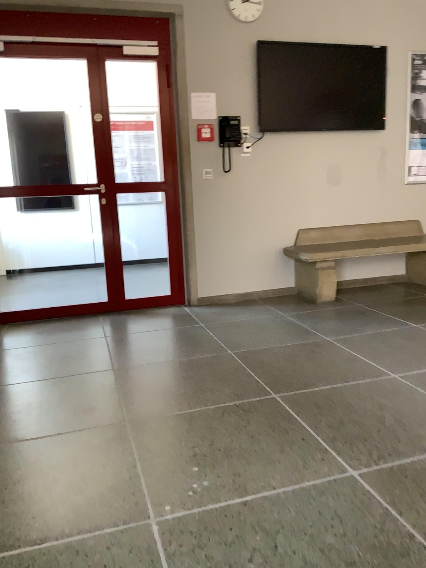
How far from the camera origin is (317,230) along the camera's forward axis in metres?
4.48

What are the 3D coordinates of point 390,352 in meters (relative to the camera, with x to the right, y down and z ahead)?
(1.07, 0.45, 2.83)

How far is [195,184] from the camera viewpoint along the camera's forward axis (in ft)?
13.5

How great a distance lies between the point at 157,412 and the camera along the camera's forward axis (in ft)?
7.17

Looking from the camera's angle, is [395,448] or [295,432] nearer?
[395,448]

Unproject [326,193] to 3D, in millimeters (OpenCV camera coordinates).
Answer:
(1079, -801, 4469)

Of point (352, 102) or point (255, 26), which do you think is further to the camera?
point (352, 102)

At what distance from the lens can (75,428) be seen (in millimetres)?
2068

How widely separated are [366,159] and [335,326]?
193 centimetres

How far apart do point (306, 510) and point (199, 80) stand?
347cm

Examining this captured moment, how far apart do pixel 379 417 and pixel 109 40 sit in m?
3.37

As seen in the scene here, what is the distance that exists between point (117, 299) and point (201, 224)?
987mm

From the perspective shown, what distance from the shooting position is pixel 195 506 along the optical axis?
154cm

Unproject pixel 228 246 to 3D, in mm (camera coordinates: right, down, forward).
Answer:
(149, -285, 4281)

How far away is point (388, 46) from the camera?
430cm

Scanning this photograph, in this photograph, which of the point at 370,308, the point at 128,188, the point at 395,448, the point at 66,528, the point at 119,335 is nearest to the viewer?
the point at 66,528

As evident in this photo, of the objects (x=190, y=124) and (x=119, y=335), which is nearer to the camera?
(x=119, y=335)

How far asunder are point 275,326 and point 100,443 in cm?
182

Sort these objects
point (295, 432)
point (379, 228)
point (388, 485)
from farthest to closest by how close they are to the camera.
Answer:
1. point (379, 228)
2. point (295, 432)
3. point (388, 485)

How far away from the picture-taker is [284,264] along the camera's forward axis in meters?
4.48

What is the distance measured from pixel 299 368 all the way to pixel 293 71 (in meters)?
2.75

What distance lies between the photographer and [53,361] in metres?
2.92

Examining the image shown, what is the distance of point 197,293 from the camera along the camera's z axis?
4.24m
